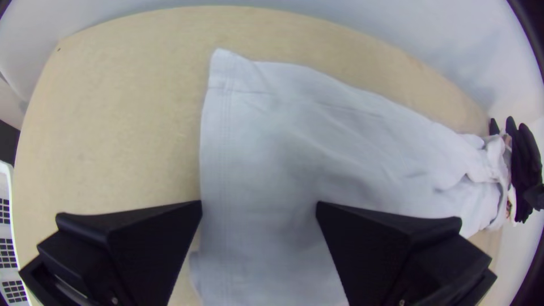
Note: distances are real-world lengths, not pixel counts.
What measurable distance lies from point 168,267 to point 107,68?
0.204 metres

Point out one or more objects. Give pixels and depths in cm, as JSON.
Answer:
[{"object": "t-shirt", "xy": [272, 153], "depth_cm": 13.2}]

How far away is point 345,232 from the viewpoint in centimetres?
7.8

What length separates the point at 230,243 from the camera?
122mm

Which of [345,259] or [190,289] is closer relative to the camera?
[345,259]

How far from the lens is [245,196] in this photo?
124 mm

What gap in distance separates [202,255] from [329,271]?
0.301 feet

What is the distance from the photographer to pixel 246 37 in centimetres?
17.1

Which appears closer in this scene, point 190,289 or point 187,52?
point 190,289

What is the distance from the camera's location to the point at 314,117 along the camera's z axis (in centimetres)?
14.3

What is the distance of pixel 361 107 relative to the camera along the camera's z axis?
0.515 feet

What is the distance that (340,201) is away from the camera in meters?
0.130

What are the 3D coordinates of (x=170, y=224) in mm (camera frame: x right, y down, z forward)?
(-37, 29, 73)

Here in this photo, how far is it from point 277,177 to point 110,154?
13.7 cm

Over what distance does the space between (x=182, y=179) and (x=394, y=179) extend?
17.8 centimetres

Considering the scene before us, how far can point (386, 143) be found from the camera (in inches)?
5.98

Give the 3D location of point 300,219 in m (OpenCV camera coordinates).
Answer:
(0.028, 0.042, 0.123)

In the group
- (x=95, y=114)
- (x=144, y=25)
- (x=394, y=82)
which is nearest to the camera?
(x=95, y=114)
